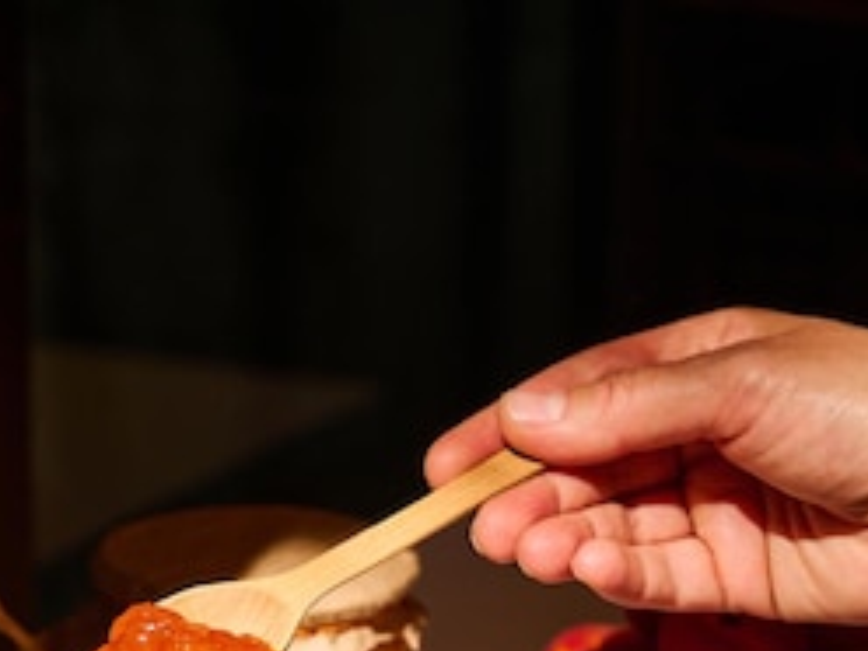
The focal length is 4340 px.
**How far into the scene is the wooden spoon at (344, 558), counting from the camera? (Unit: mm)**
1207 millimeters

